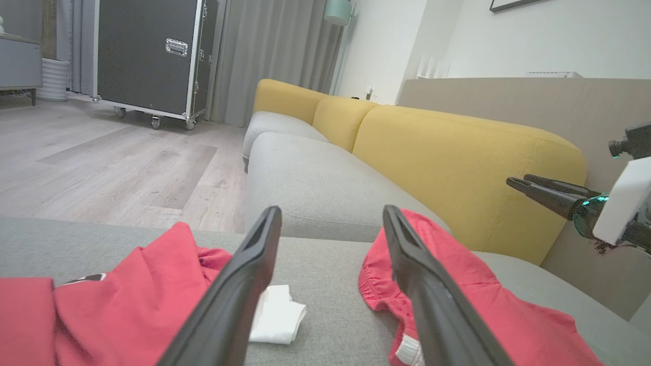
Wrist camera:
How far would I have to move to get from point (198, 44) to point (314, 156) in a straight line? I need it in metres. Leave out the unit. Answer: 1.80
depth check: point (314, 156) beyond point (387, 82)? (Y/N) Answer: N
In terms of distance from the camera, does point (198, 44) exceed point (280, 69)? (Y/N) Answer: N
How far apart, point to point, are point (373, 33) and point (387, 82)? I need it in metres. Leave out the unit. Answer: 0.74
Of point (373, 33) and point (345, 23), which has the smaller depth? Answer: point (373, 33)
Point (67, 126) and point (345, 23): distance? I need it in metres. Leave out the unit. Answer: 2.67
